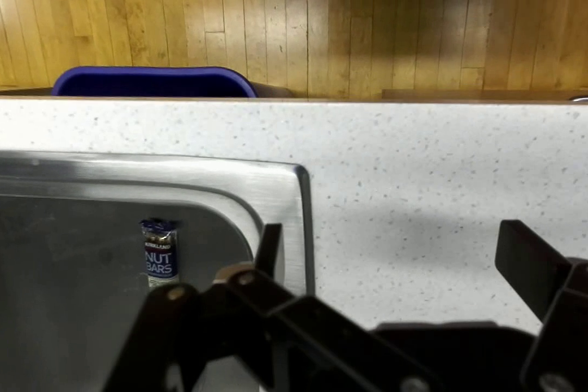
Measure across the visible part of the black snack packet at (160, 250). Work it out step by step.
True span ≈ 3.6 cm
Edge pixels: (144, 253), (176, 249)
Span in the image = sqrt((176 - 144)^2 + (253 - 249)^2) = 32 px
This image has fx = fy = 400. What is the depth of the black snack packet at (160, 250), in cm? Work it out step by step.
Depth = focal length * true span / span in the image = 400 * 3.6 / 32 = 45.0 cm
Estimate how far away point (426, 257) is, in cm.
28.8
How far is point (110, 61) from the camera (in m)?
1.164
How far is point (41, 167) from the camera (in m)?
0.315
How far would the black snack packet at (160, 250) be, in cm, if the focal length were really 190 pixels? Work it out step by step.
Depth = focal length * true span / span in the image = 190 * 3.6 / 32 = 21.4 cm
